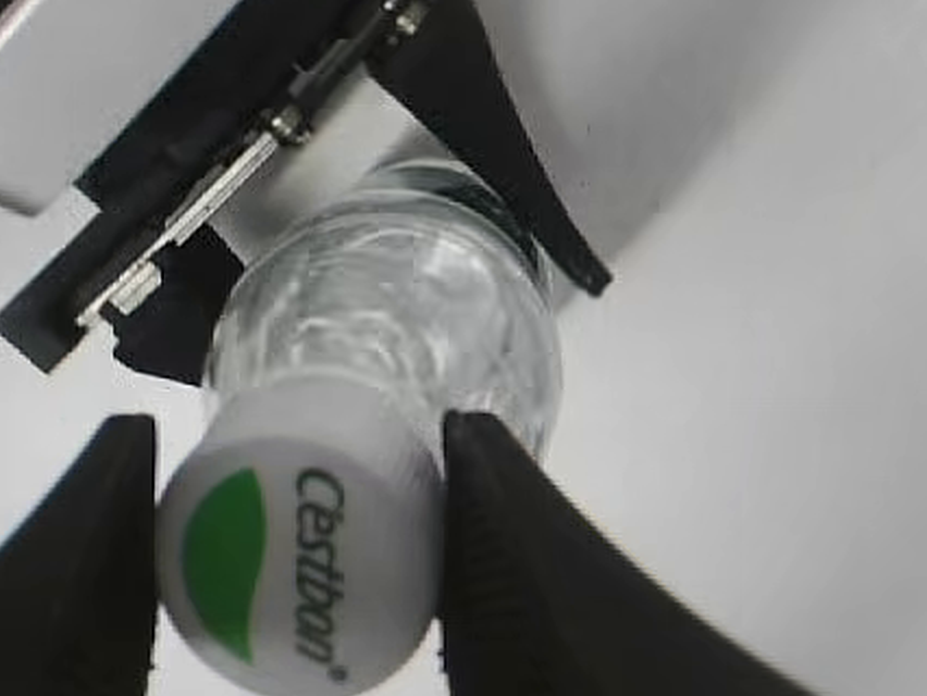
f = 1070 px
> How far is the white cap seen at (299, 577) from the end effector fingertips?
Estimated at 1.7 centimeters.
